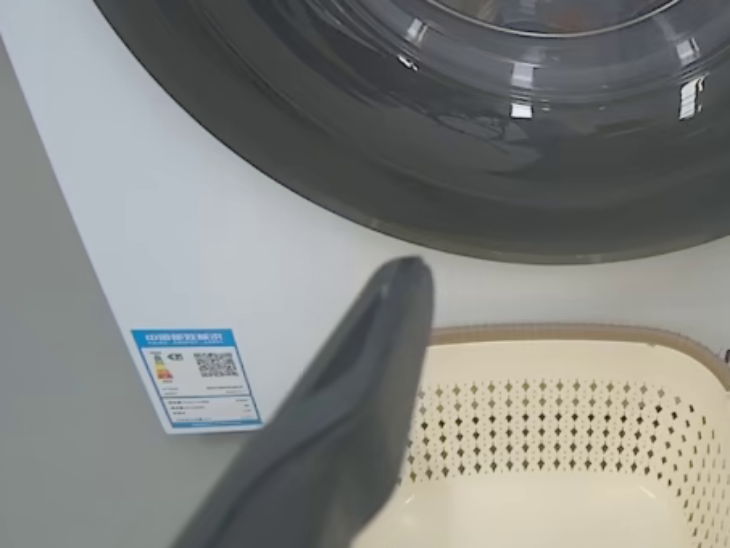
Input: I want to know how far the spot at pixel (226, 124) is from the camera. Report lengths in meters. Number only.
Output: 0.447
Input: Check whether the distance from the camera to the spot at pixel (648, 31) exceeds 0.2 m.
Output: yes
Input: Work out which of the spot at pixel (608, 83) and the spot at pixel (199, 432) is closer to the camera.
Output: spot at pixel (608, 83)
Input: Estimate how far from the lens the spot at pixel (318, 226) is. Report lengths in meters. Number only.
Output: 0.526
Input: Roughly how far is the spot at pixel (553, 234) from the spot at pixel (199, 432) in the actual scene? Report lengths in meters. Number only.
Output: 0.335
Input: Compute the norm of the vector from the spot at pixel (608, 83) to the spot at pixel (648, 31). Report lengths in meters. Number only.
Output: 0.040
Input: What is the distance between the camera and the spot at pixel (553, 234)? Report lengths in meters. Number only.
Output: 0.461
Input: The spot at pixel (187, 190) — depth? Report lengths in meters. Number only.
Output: 0.517
